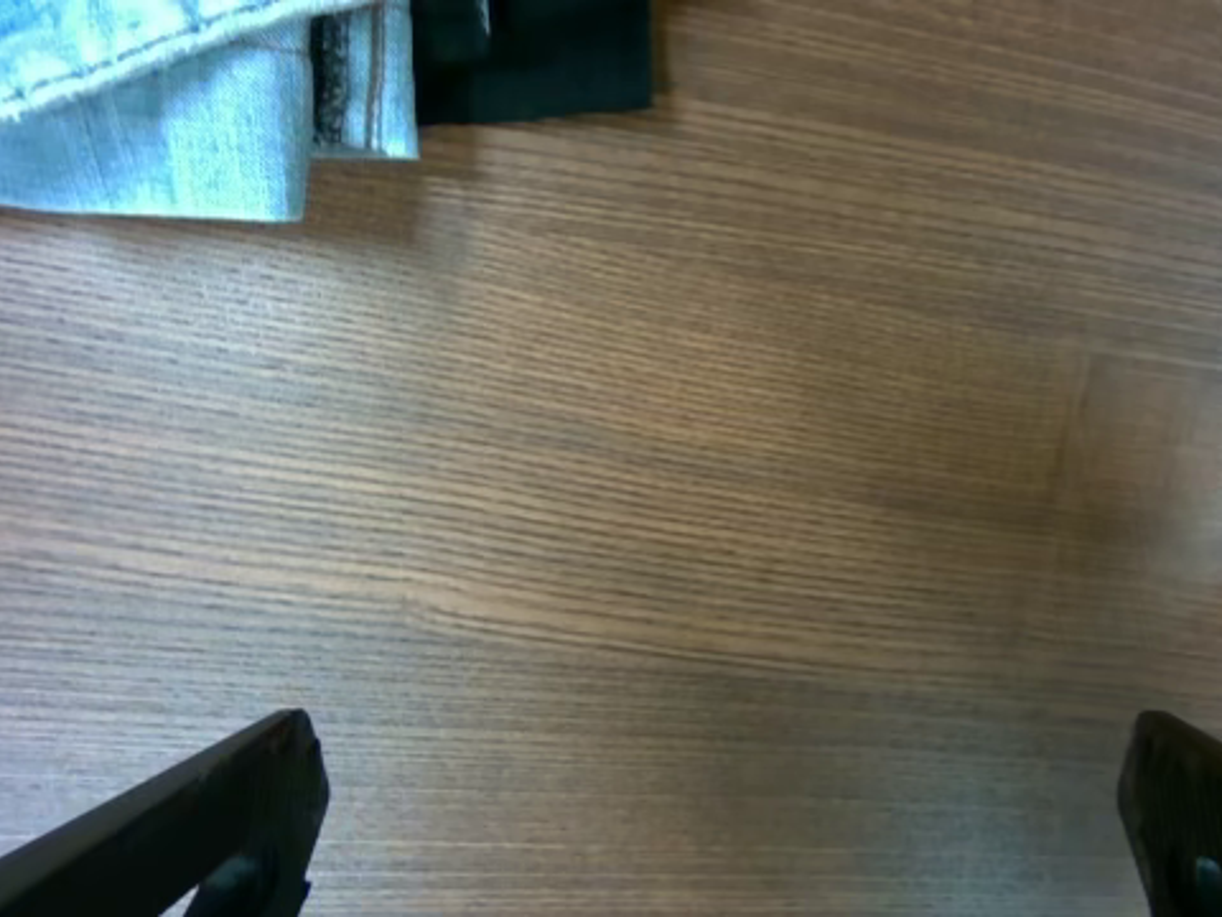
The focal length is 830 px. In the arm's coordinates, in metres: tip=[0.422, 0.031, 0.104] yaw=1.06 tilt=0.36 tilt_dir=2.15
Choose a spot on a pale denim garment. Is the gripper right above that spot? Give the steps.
Pale denim garment: at (62, 128)
Going straight down, the gripper lands at: (646, 531)
Offset right in the image ≈ -0.101 m
Offset up in the image ≈ 0.081 m
Image right, in the arm's axes = (cos(yaw), sin(yaw)) = (cos(1.06), sin(1.06)) = (0.489, 0.872)
Image up, in the arm's axes = (-sin(yaw), cos(yaw)) = (-0.872, 0.489)
Move = offset right × image right + offset up × image up = -0.101 × (0.489, 0.872) + 0.081 × (-0.872, 0.489) = (-0.120, -0.048) m
Target = tip + move = (0.422, 0.031) + (-0.120, -0.048) = (0.302, -0.017) m
Length of the move = √((-0.120)² + (-0.048)²) = 0.129 m
Lined up (within 0.02 m)? 0.129 ≥ 0.02, so no
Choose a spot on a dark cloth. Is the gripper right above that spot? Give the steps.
Dark cloth: at (515, 59)
Going straight down, the gripper lands at: (646, 531)
Offset right in the image ≈ -0.029 m
Offset up in the image ≈ 0.107 m
Image right, in the arm's axes = (cos(yaw), sin(yaw)) = (cos(1.06), sin(1.06)) = (0.489, 0.872)
Image up, in the arm's axes = (-sin(yaw), cos(yaw)) = (-0.872, 0.489)
Move = offset right × image right + offset up × image up = -0.029 × (0.489, 0.872) + 0.107 × (-0.872, 0.489) = (-0.107, 0.027) m
Target = tip + move = (0.422, 0.031) + (-0.107, 0.027) = (0.315, 0.058) m
Length of the move = √((-0.107)² + 0.027²) = 0.110 m
Lined up (within 0.02 m)? 0.110 ≥ 0.02, so no
